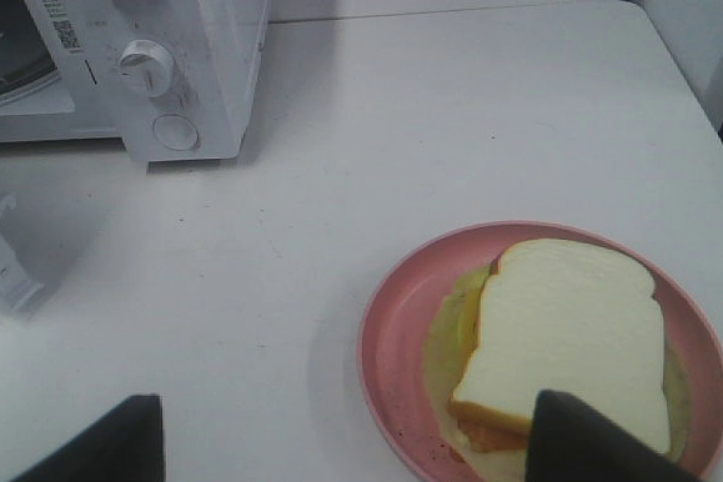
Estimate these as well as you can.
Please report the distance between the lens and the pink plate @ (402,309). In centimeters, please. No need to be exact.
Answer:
42 cm
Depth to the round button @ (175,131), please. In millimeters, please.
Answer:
503 mm
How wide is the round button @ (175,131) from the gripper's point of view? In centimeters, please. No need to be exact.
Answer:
4 cm
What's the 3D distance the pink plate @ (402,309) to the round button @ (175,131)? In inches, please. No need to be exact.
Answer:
9 in
